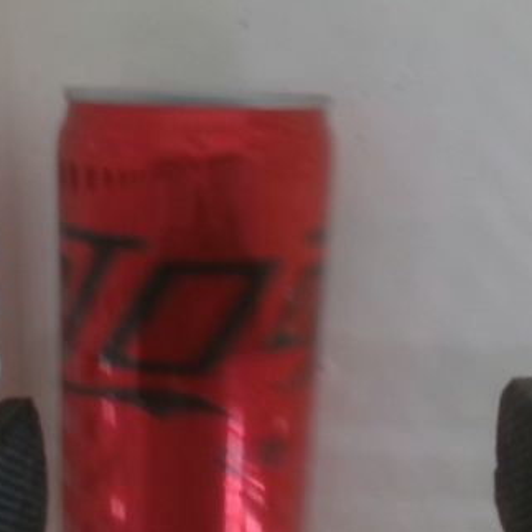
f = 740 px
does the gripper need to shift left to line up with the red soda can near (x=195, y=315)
yes
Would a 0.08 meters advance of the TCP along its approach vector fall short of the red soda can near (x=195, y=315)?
no
